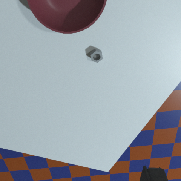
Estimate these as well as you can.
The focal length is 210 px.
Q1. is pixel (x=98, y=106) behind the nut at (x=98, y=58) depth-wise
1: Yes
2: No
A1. 1

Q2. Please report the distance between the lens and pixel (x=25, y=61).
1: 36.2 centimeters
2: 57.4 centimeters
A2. 1

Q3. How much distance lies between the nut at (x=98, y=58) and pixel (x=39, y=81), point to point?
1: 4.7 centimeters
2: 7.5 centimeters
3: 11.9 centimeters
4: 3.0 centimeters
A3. 3

